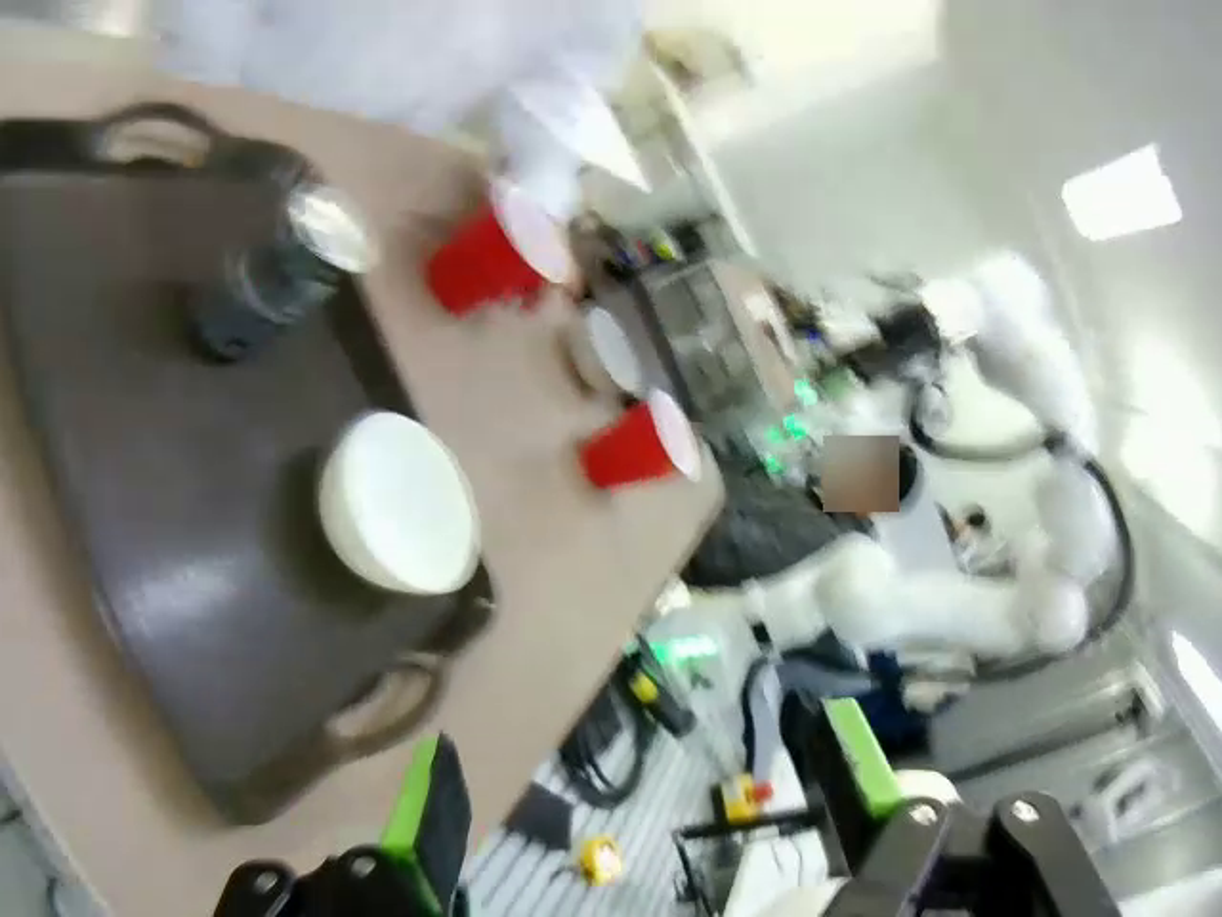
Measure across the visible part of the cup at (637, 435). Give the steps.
Real size ≈ 8.1 cm
Endpoints: (634, 406), (642, 480)
Size in the image = √((642 - 634)² + (480 - 406)²) = 74 px
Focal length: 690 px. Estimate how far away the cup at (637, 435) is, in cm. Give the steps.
Depth = focal length · real size / size in the image = 690 · 8.1 / 74 = 75.5 cm
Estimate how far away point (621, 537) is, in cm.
80.7
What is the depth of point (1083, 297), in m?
3.274
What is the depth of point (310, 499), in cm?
40.3
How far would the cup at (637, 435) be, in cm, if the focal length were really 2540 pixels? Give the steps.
Depth = focal length · real size / size in the image = 2540 · 8.1 / 74 = 278.0 cm
